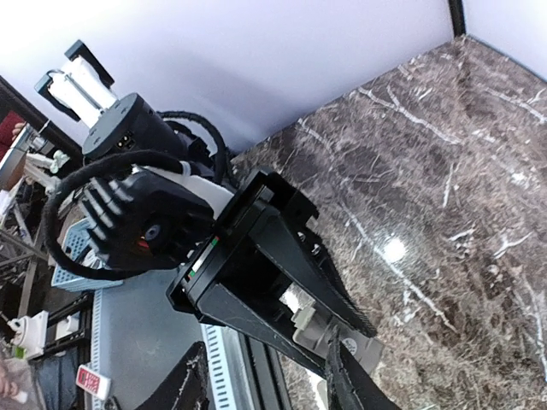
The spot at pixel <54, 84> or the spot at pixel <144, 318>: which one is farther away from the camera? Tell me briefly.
Looks like the spot at pixel <144, 318>.
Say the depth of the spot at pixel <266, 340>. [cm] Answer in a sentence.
It's about 13.7 centimeters away.
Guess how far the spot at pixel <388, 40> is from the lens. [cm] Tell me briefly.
Roughly 60.1 centimeters.
